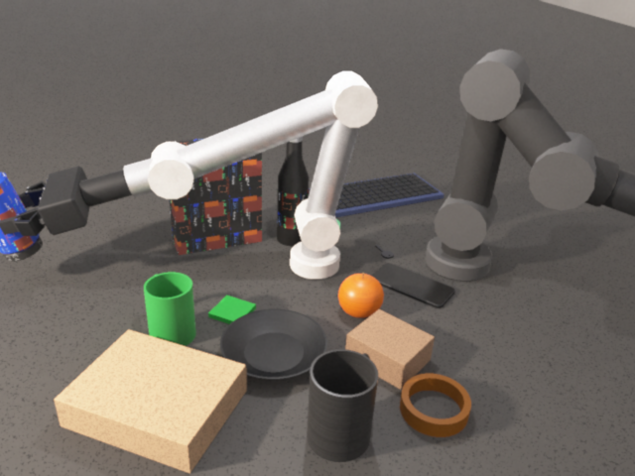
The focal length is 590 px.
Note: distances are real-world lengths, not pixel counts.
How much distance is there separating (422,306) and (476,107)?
0.348 metres

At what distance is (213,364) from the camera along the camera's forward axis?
80.2 centimetres

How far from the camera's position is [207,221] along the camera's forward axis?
1.117m

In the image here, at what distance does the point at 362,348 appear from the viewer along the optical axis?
2.832 ft

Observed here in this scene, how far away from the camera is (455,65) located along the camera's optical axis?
2.584 metres

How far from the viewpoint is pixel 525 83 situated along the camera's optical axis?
0.938 meters

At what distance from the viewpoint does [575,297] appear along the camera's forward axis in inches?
41.90

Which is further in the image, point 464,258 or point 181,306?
point 464,258

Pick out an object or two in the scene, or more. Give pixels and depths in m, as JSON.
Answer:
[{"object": "keyboard", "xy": [384, 194], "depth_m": 1.364}, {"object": "mug", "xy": [341, 415], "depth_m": 0.689}, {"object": "box", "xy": [392, 346], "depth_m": 0.854}]

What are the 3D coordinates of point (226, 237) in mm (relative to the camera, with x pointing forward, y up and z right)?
(1150, 1, -177)

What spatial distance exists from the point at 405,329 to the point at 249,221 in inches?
16.21

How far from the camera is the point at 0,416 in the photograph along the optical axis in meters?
0.773

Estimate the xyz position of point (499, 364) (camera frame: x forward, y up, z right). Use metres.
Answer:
(0.899, -0.195, 0.281)

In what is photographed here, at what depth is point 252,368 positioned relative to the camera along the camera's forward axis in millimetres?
859

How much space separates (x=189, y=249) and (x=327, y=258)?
270 millimetres

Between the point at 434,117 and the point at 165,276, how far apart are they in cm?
128.5

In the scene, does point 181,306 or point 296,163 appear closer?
point 181,306

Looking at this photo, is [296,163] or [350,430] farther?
[296,163]
